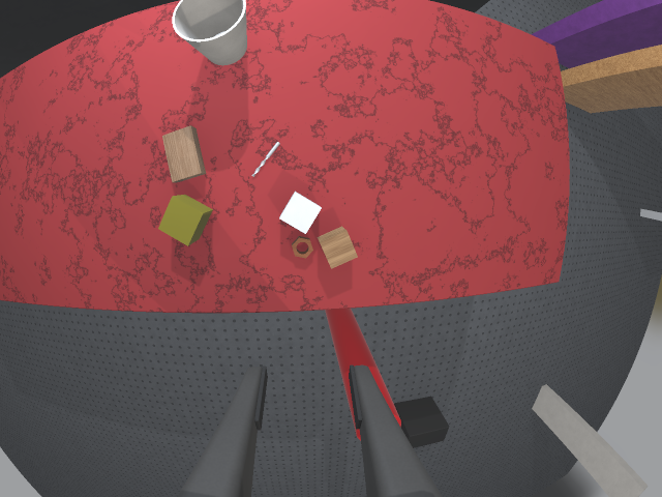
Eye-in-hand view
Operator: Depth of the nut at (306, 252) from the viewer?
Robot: 387 millimetres
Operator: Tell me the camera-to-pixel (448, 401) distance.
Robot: 1610 millimetres
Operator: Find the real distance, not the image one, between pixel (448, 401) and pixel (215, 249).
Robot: 1839 millimetres
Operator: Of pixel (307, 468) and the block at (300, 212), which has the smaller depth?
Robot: the block at (300, 212)
